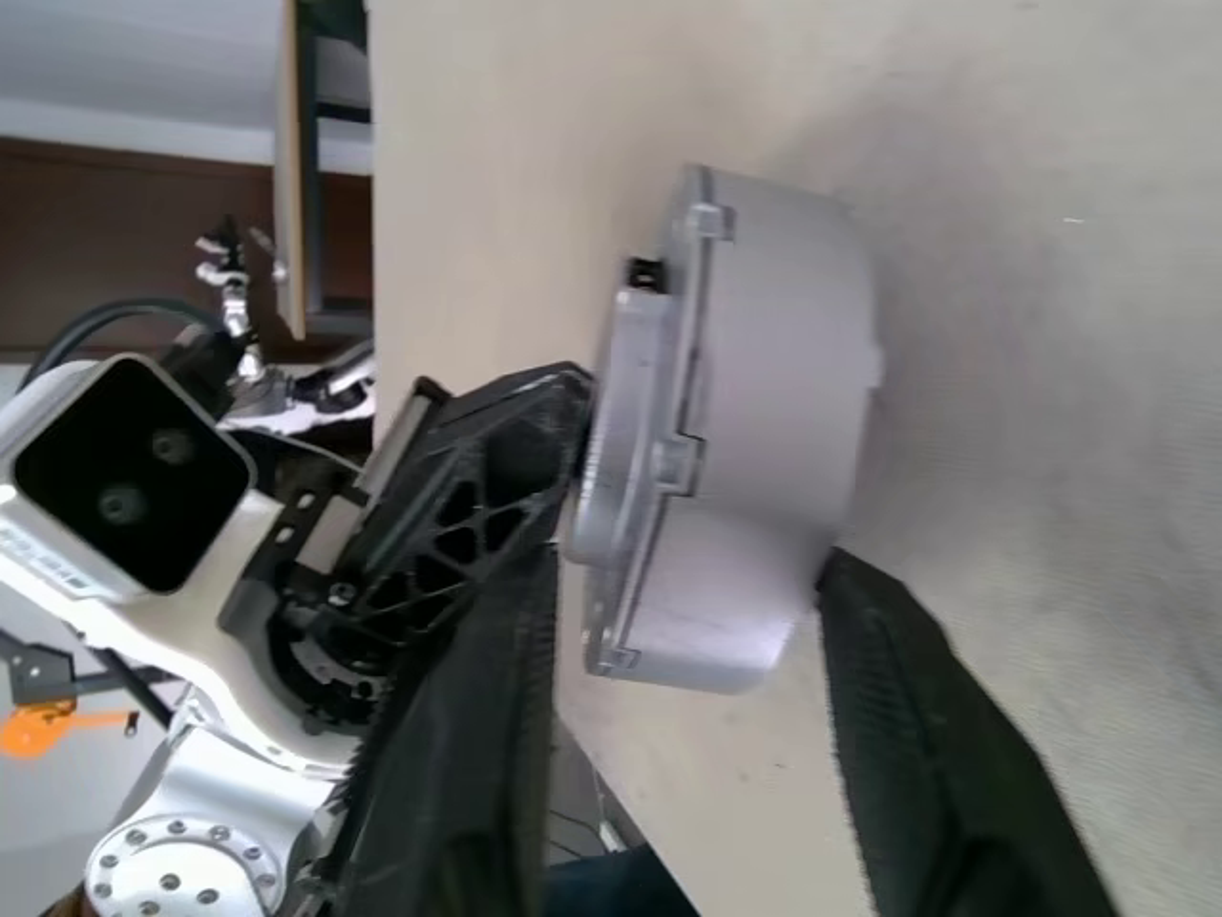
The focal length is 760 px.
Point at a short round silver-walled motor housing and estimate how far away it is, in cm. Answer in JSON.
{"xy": [734, 421], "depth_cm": 8.3}
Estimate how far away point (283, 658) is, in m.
0.154
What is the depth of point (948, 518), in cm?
12.6
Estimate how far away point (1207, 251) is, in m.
0.092
